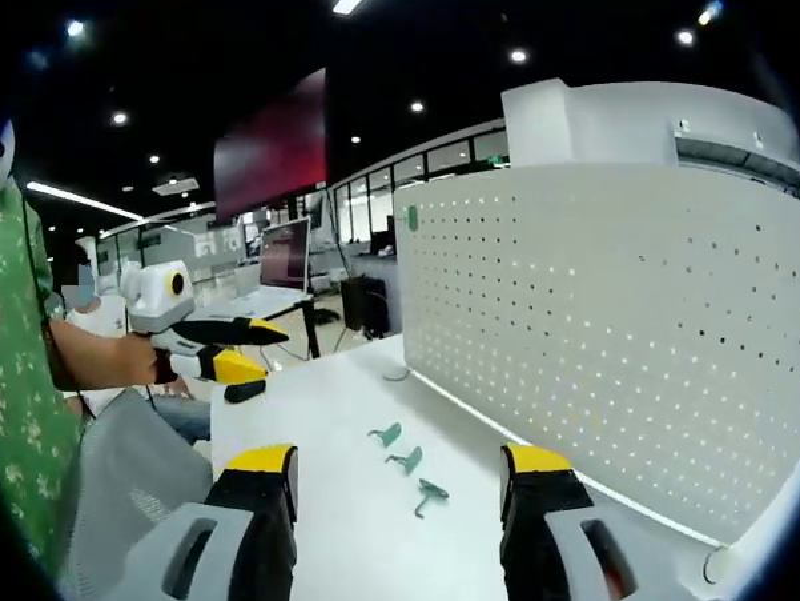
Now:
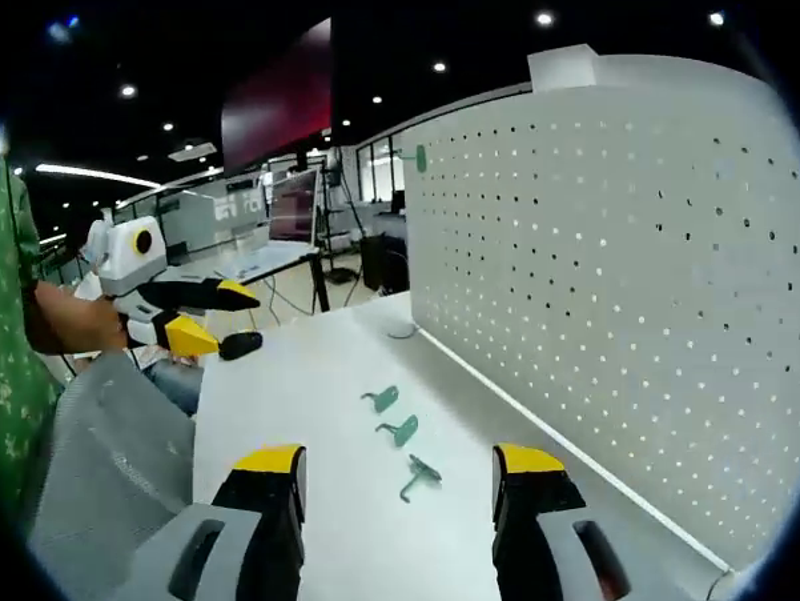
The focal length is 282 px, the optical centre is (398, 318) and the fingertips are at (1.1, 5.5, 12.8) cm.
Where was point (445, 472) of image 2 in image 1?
[451, 492]
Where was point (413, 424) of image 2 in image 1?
[418, 454]
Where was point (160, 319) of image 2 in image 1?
[205, 353]
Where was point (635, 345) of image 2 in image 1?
[620, 381]
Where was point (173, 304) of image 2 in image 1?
[209, 341]
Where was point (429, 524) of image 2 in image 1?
[439, 538]
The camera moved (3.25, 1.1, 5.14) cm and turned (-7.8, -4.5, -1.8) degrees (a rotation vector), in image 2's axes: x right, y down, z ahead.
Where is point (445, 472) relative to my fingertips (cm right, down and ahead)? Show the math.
Match in image 1: (451, 492)
Lens distortion: too large to triangulate
Depth ≈ 26.1 cm
Right of the camera ≈ 4.9 cm
Down from the camera ≈ 16.2 cm
From the fingertips = (right, down, depth) - fingertips = (4.9, 16.2, 26.1) - (1.1, 5.5, 12.8) = (3.8, 10.7, 13.3) cm
Between the fingers? no
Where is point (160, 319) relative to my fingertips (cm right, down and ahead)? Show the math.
Match in image 1: (205, 353)
Lens distortion: too large to triangulate
Depth ≈ 16.8 cm
Right of the camera ≈ -19.4 cm
Down from the camera ≈ 0.1 cm
From the fingertips = (right, down, depth) - fingertips = (-19.4, 0.1, 16.8) - (1.1, 5.5, 12.8) = (-20.5, -5.4, 4.0) cm
Between the fingers? no
